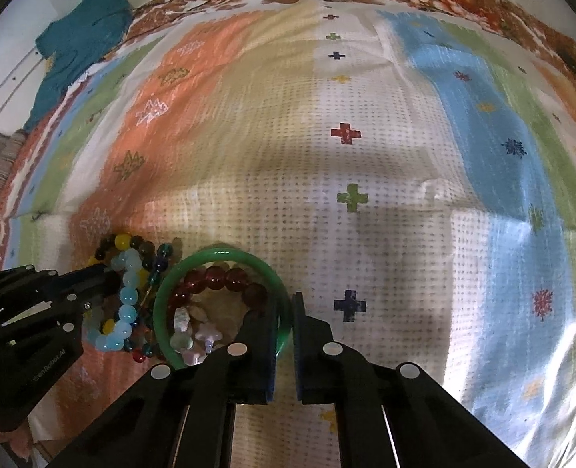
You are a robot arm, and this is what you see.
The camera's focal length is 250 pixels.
Question: Tell me how far it is between the spot at 474,377 and the spot at 448,173. Give it in centimetres. Number only.
Answer: 12.2

Question: Which would the camera see as farther away: the spot at 109,141 or the spot at 474,377?
Answer: spot at 109,141

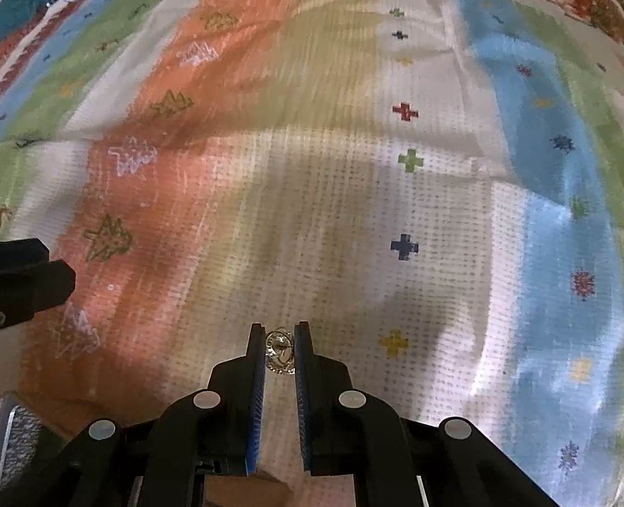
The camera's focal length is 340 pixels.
Question: Tell me how far it is between the spot at 279,309 and the spot at 211,23. Give it in centimetres. Number only.
Answer: 30.5

Question: Which would the camera see as farther away: the spot at 198,305 or the spot at 211,23?
Answer: spot at 211,23

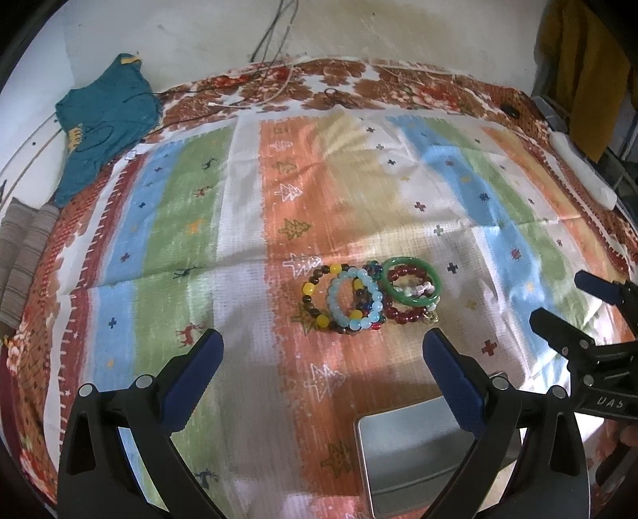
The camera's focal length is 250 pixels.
Question: Tell me how far it is between the spot at 491,133 and the spot at 499,149. Give it in centimetres. Number only.
Answer: 10.0

Question: Which would the camera see as farther away: the spot at 343,452 or the spot at 284,57?
Answer: spot at 284,57

